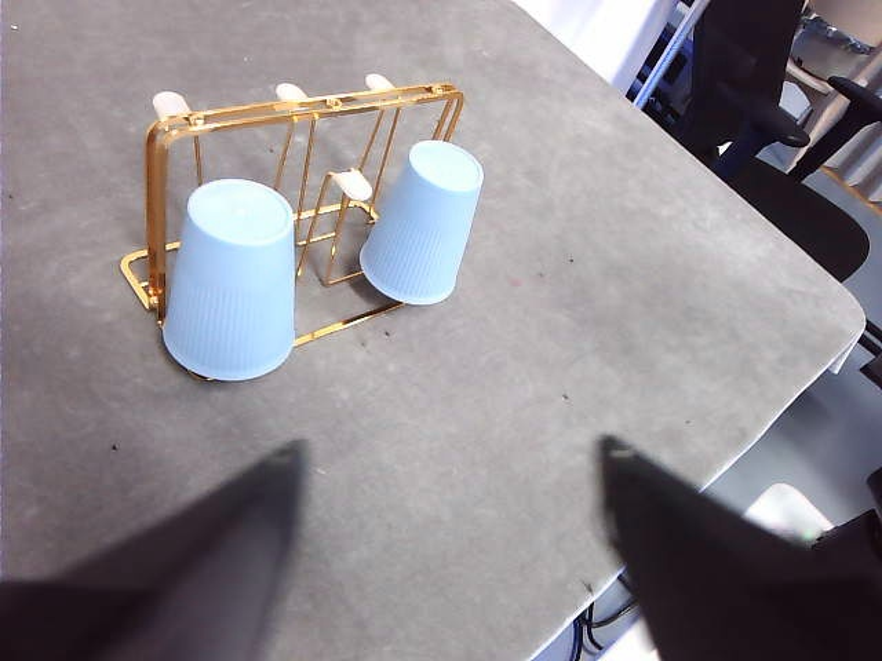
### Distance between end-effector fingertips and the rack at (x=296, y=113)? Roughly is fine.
The rack at (x=296, y=113) is 12 in away.

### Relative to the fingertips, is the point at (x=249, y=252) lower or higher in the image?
In the image, the point at (x=249, y=252) appears higher than the fingertips.

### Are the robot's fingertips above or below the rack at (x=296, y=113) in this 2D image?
The robot's fingertips appear below the rack at (x=296, y=113) in the 2D image.

